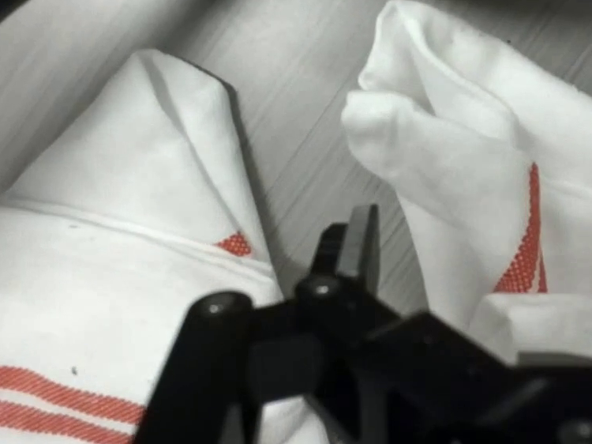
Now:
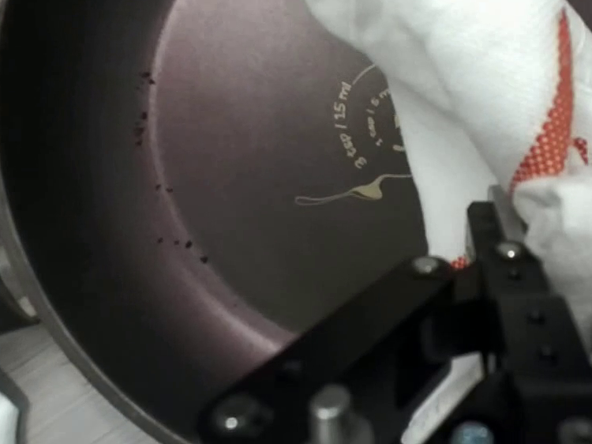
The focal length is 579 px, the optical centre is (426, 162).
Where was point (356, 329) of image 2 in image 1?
on the gripper
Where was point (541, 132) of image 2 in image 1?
moved
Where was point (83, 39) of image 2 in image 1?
out of view
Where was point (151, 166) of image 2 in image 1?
out of view
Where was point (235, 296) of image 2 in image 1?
out of view
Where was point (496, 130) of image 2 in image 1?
moved
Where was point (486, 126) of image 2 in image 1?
moved
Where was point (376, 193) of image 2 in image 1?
out of view
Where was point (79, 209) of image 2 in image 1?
out of view
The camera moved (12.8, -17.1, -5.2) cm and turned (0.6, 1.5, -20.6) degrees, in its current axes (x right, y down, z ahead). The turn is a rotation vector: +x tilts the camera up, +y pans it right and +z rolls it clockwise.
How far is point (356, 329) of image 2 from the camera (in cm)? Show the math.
Match in image 1: it moves with the camera, so can't triangulate
Estimated depth ≈ 10.1 cm
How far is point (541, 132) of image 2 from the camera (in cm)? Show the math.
Match in image 1: it moved, so can't triangulate
Estimated depth ≈ 14.3 cm
